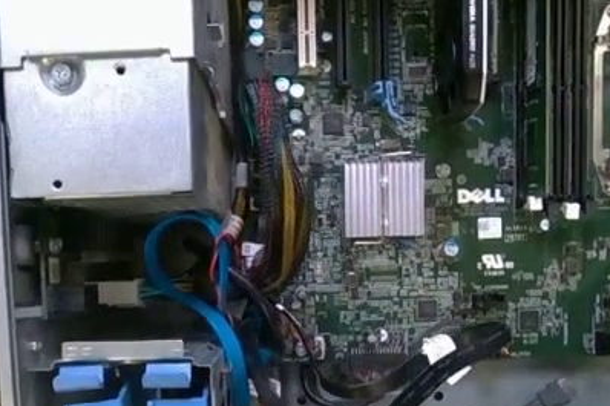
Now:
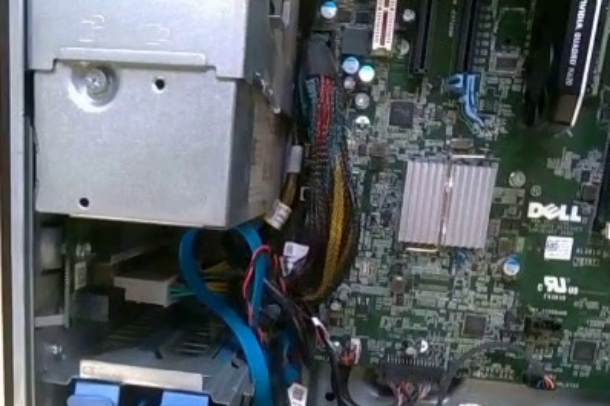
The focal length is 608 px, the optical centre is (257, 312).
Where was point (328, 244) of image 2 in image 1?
[284, 229]
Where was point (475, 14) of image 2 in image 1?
[384, 32]
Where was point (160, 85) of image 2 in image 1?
[120, 71]
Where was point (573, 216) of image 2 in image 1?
[498, 198]
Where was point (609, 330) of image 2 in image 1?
[547, 297]
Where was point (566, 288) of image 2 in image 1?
[503, 264]
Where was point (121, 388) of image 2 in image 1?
[104, 367]
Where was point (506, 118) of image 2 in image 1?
[425, 118]
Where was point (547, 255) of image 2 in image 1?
[481, 235]
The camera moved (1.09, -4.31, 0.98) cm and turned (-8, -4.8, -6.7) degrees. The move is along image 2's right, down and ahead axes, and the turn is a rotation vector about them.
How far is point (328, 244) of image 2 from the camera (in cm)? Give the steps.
Match in image 1: (284, 229)
Lens distortion: small
Without the rotation = (284, 229) rotated by (8, 4.8, 6.7) degrees = (352, 146)
Parallax in y = 146 - 244 = -98 px
Pixels from centre = 146 - 312 = -166 px
Depth = (focal length × move down - pixels from centre × move ahead) / parallax = (608 × (-4.31) - (-166) × 0.98) / (-98) = (-2620.48 - (-162.68)) / (-98) = -2457.8 / (-98) = 25.1 cm
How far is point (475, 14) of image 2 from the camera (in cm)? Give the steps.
Match in image 1: (384, 32)
Lens distortion: small
Without the rotation = (384, 32) rotated by (8, 4.8, 6.7) degrees = (491, -65)
Parallax in y = -65 - 14 = -79 px
Pixels from centre = -65 - 312 = -377 px
Depth = (focal length × move down - pixels from centre × move ahead) / parallax = (608 × (-4.31) - (-377) × 0.98) / (-79) = (-2620.48 - (-369.46)) / (-79) = -2251.02 / (-79) = 28.5 cm
